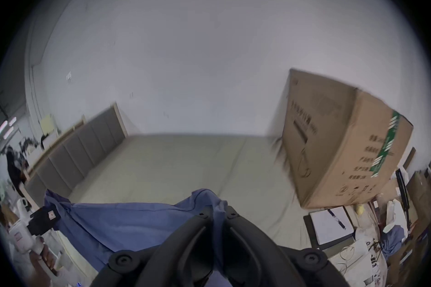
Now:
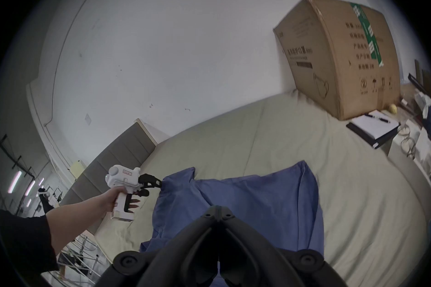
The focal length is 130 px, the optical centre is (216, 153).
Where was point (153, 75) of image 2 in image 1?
[143, 64]
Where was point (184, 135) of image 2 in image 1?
[154, 142]
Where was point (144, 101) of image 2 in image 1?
[126, 88]
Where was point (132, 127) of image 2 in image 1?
[106, 111]
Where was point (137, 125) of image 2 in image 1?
[112, 110]
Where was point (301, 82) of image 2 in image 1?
[288, 140]
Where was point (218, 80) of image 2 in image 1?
[208, 99]
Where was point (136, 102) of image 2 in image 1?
[118, 85]
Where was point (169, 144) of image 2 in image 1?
[138, 144]
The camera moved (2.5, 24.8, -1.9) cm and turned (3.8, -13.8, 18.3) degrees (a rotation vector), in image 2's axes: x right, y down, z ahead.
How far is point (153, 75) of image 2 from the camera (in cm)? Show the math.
In image 1: (143, 64)
Lens distortion: too large to triangulate
Depth ~ 92.9 cm
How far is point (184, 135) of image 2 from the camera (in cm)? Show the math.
In image 1: (154, 142)
Lens distortion: too large to triangulate
Depth ~ 108.4 cm
